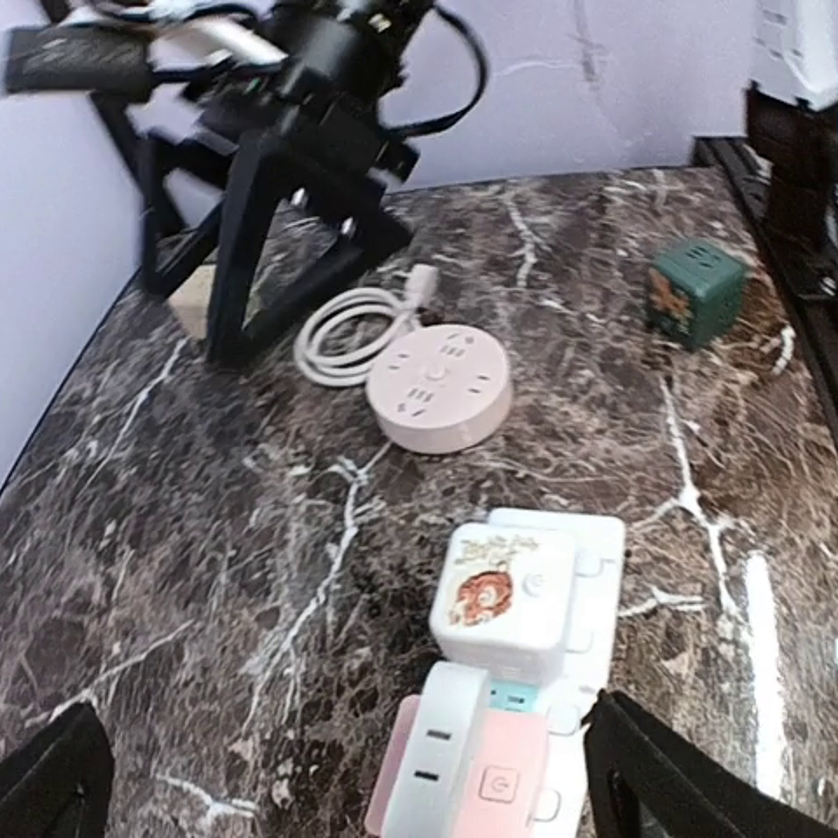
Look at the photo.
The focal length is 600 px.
Q1. how far left or right do the fingers have to go to be in line with the green cube plug at 693,288
(A) right: 24 centimetres (B) left: 24 centimetres
A1. A

Q2. how far forward along the gripper's pointing direction is the green cube plug at 693,288 relative to the finger tips
(A) 29 centimetres (B) 55 centimetres
A2. A

